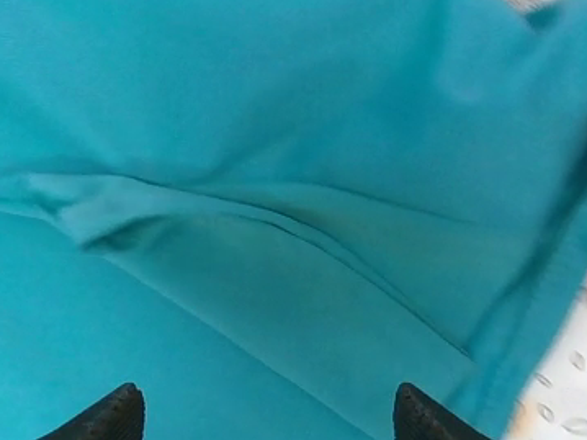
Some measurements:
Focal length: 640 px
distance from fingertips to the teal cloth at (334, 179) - 9.2 centimetres.
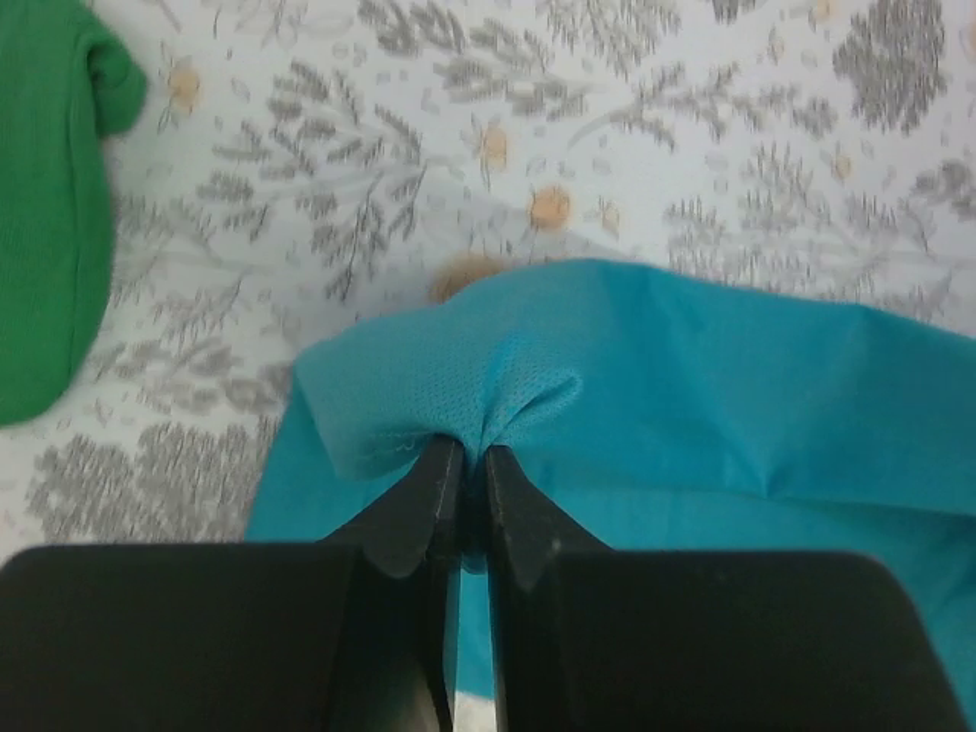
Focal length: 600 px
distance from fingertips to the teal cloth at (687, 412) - 15.1 centimetres.
